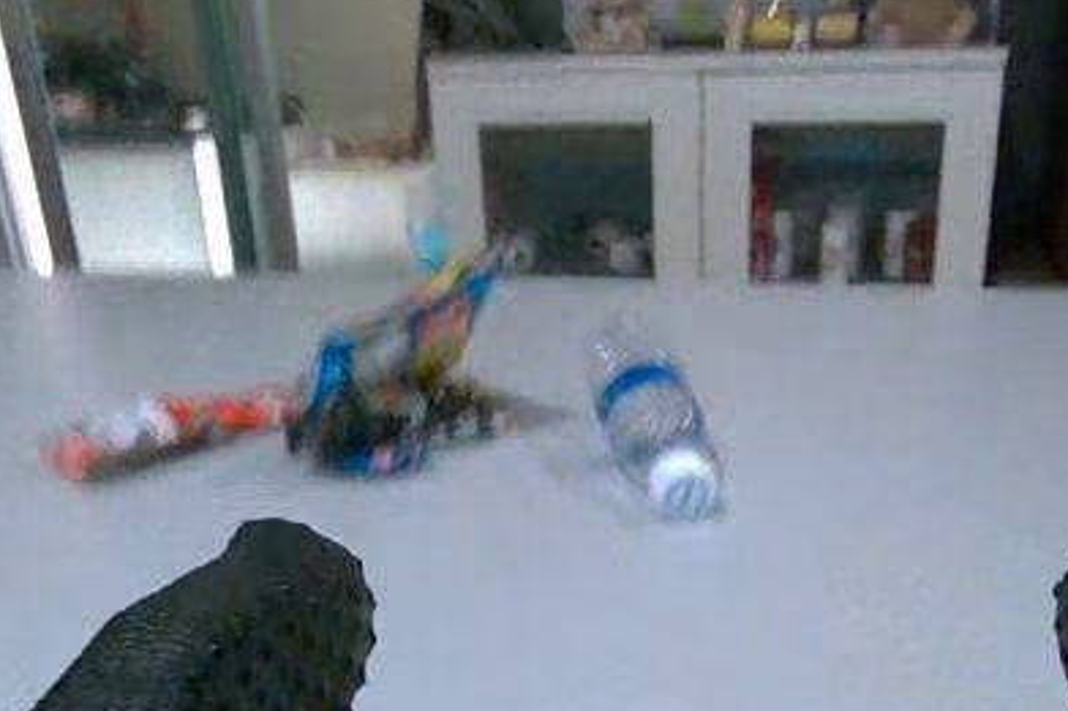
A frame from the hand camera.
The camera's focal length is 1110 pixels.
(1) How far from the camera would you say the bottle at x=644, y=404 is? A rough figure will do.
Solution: 55 cm
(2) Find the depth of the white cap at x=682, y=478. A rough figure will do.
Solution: 49 cm
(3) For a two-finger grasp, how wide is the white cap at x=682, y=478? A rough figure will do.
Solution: 3 cm
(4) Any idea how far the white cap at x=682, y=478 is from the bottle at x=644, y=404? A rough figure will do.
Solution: 7 cm
